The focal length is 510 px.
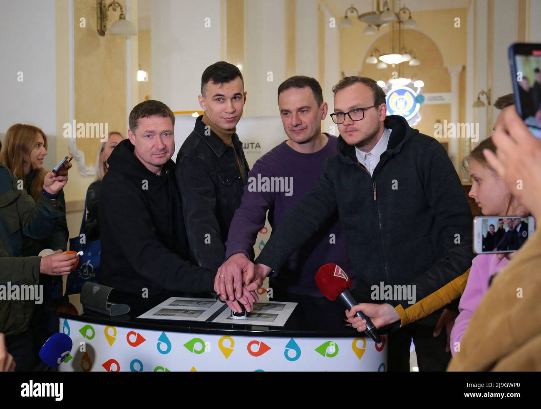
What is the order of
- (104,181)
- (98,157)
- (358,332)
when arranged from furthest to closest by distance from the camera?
(98,157), (104,181), (358,332)

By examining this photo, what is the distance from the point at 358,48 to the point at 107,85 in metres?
11.5

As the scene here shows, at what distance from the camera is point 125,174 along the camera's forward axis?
256 centimetres

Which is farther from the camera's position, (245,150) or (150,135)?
(245,150)

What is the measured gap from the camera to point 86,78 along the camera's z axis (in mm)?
4539

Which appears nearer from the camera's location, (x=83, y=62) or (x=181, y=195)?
(x=181, y=195)

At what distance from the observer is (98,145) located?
4.75 m

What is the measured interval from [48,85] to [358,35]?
12262 mm

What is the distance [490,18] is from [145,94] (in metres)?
7.14

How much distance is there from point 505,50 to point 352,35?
800cm

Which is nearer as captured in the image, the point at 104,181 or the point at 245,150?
the point at 104,181

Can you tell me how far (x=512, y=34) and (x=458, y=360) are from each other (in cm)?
806

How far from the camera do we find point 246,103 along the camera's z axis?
720cm

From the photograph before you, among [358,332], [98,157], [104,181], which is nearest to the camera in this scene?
[358,332]

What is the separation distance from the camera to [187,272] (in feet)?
7.50

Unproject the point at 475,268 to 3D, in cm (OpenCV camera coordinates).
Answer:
(74, 23, 183)

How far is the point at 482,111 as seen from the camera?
36.4 feet

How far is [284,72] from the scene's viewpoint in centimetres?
727

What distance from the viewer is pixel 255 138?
4.27 m

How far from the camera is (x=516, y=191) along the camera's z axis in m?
0.92

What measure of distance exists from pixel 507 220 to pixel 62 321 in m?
1.84

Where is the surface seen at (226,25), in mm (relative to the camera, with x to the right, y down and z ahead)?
(-535, -2157, 6113)

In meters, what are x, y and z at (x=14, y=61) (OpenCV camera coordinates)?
(-2.07, -1.16, 4.09)
